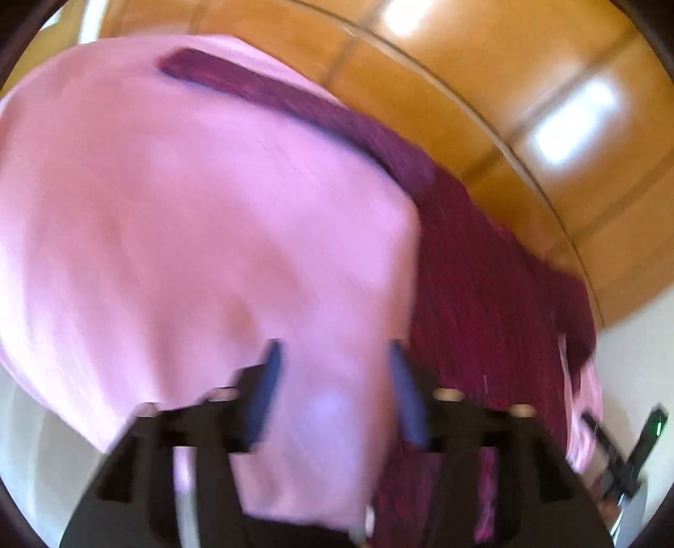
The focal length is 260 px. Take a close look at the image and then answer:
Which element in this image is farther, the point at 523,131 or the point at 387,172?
the point at 523,131

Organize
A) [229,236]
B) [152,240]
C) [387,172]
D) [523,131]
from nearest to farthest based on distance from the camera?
[152,240]
[229,236]
[387,172]
[523,131]

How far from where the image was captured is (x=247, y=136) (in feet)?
0.69

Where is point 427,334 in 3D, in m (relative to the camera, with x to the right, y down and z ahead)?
(0.073, 0.043, 0.195)

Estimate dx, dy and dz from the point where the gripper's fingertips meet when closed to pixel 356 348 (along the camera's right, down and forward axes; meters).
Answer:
(0.013, 0.011, 0.035)

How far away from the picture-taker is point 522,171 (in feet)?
1.59

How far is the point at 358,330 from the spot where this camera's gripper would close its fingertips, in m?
0.05

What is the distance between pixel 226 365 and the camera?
0.391 feet

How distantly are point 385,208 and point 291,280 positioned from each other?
15.4 cm

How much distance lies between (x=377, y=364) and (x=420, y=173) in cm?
29.1

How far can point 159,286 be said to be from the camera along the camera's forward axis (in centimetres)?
11.7

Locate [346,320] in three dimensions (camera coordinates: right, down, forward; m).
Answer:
(0.007, 0.028, 0.173)

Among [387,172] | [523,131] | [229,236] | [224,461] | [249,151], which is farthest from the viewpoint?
[523,131]

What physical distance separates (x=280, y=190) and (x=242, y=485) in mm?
204

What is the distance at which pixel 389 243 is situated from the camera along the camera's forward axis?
0.783 ft

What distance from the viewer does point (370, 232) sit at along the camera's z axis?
23.3cm

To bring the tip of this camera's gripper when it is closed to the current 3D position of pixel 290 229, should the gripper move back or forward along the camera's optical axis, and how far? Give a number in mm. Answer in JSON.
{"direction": "forward", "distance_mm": 55}

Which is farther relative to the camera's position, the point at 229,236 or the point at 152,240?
the point at 229,236

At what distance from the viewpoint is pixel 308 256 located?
183 millimetres

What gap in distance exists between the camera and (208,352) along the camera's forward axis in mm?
117

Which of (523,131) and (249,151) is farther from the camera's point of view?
(523,131)

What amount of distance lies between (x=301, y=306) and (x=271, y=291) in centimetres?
2.1

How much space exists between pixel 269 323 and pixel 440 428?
10.7cm

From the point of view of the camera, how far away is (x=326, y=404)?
0.448 ft

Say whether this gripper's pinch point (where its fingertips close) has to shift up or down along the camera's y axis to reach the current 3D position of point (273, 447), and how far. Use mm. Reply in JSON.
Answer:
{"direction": "down", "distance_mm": 51}

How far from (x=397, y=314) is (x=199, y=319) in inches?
5.65

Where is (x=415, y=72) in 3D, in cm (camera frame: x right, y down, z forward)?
(17.0, -44.6, 40.7)
